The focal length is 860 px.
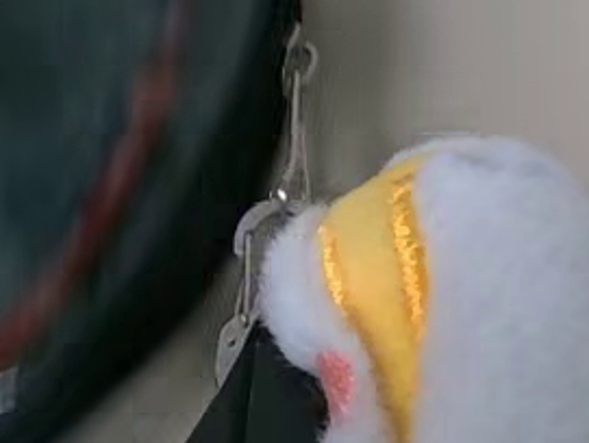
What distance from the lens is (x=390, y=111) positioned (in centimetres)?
13.3

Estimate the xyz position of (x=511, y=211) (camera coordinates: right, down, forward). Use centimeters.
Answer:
(1.7, -0.1, 6.8)

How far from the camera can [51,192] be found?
130mm

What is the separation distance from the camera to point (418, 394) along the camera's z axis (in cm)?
6.5

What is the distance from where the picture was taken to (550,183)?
0.071 metres

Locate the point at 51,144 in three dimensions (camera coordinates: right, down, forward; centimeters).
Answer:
(-3.7, -1.2, 13.4)

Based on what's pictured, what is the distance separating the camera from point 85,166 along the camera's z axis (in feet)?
0.426

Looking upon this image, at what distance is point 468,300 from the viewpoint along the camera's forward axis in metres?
0.065

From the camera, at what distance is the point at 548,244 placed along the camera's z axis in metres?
0.066

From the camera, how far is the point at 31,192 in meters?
0.131

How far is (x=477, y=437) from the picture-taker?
0.060m

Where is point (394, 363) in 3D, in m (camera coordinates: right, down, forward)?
(0.008, 0.011, 0.067)
